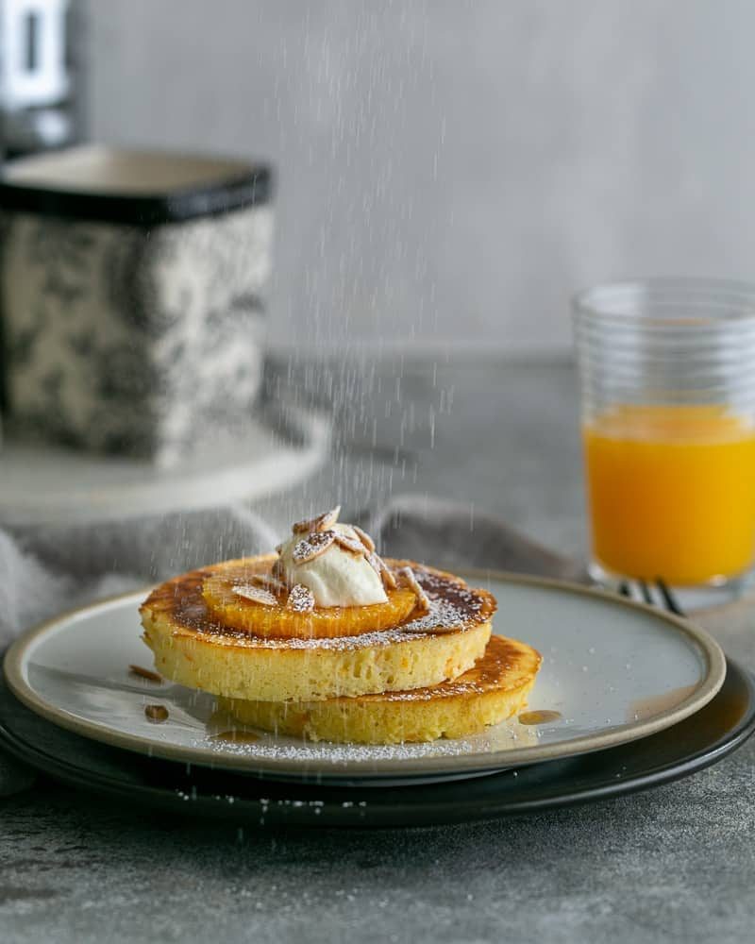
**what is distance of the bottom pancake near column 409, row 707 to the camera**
Roughly 73.0 cm

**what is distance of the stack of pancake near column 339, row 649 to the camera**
Roughly 73.1 cm

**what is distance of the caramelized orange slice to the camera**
Roughly 74.7 cm

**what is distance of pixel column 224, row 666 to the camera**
Roughly 74.0 cm

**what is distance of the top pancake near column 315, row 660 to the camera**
Roughly 73.1 cm

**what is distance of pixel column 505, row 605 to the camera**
Roughly 87.1 cm

